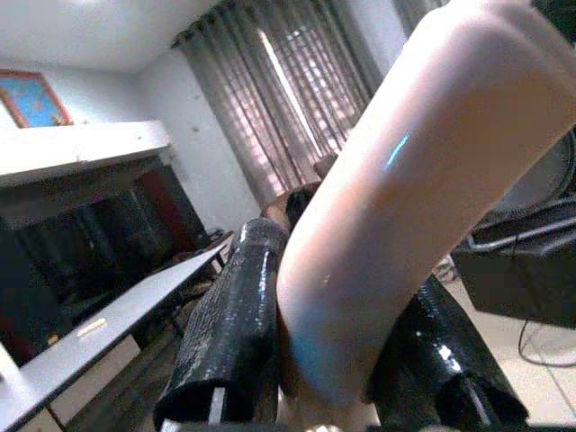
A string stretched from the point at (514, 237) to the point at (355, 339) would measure 1211 mm.
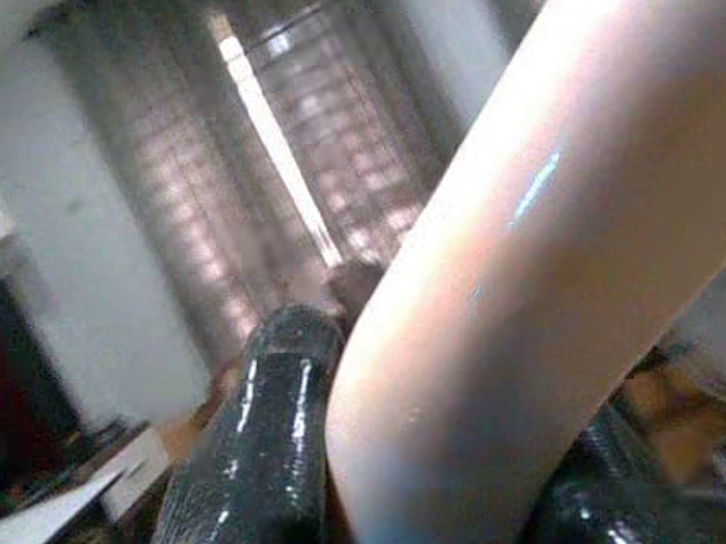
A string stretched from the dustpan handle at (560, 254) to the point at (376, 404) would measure 21 mm.
